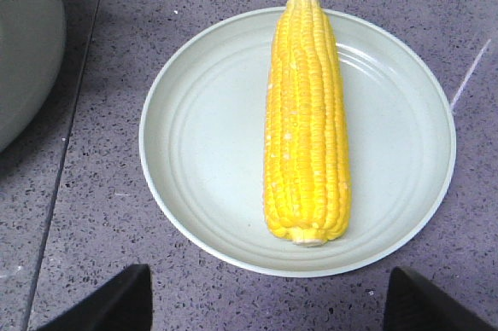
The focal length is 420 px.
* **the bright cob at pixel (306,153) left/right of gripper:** right
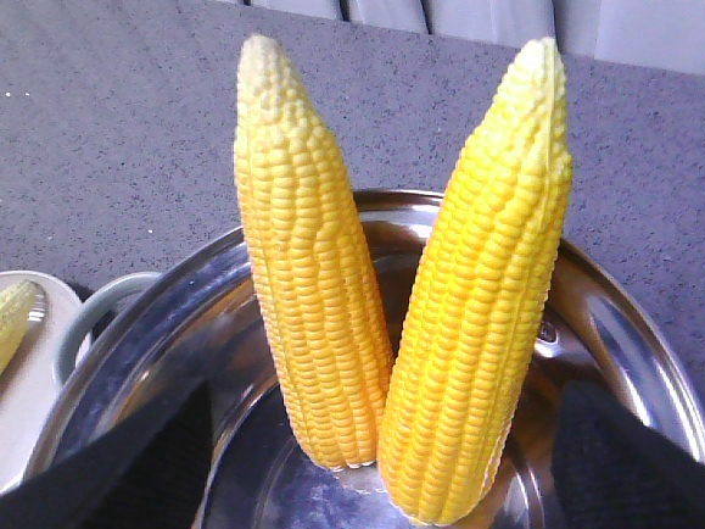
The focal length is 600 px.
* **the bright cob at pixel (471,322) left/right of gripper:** right
